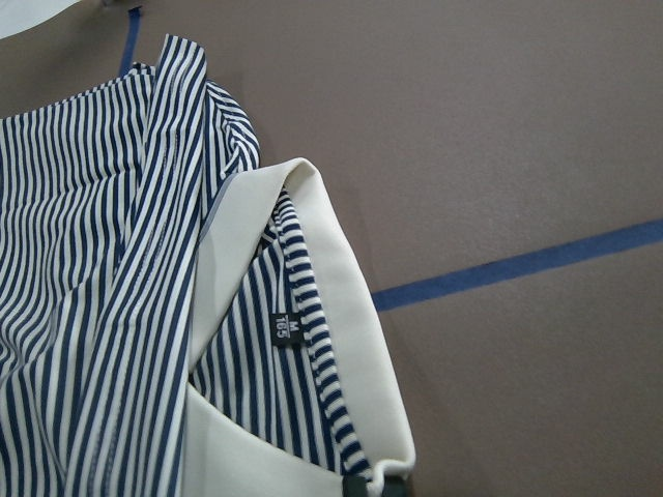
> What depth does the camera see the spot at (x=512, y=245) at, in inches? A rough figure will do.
Close to 8 inches.
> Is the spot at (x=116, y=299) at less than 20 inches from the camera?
Yes.
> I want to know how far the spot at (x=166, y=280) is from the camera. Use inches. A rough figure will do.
Approximately 9 inches.
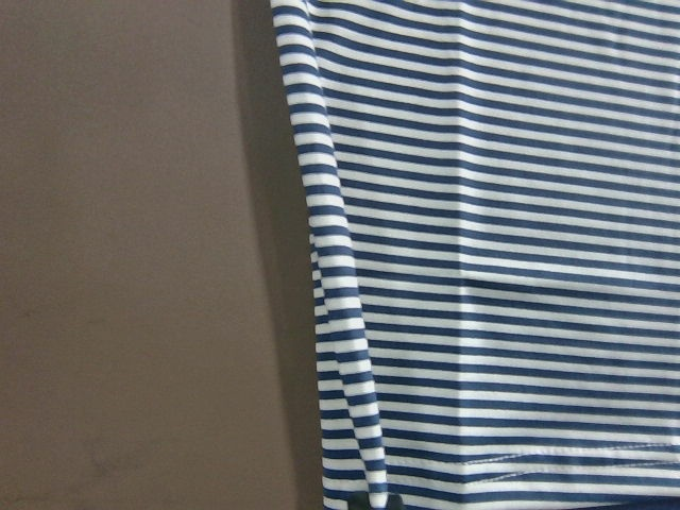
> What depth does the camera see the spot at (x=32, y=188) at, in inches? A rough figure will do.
Close to 6 inches.
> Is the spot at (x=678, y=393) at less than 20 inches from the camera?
Yes.
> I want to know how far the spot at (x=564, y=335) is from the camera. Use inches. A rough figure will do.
Approximately 7 inches.
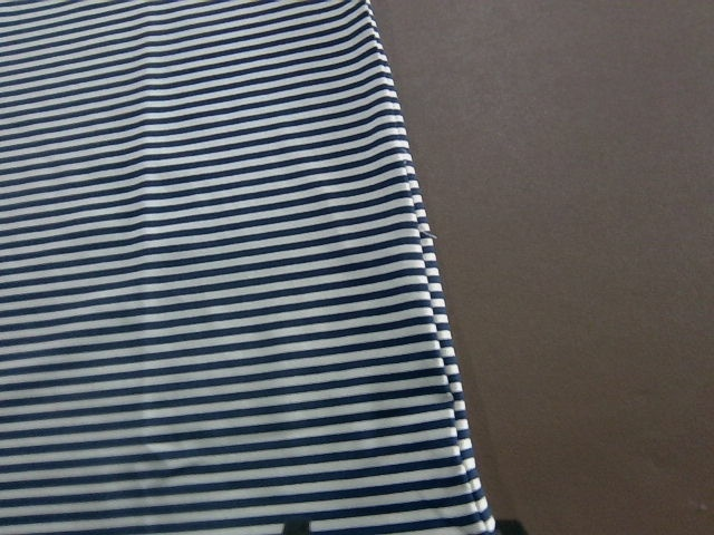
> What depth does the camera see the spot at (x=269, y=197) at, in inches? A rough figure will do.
Close to 9 inches.
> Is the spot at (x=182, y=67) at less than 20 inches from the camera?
Yes.
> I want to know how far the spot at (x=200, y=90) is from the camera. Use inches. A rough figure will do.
Approximately 10 inches.
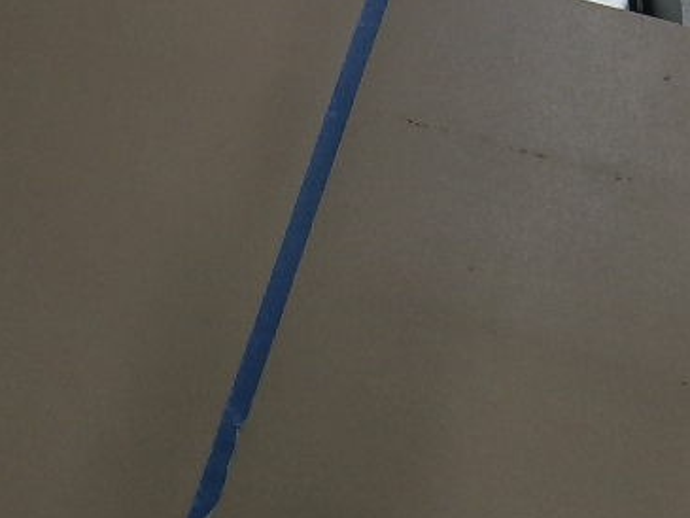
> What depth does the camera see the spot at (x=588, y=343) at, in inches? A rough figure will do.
Close to 14 inches.
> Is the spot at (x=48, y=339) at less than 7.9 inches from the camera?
No.
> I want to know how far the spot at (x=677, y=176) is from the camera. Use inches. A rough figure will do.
Approximately 15 inches.
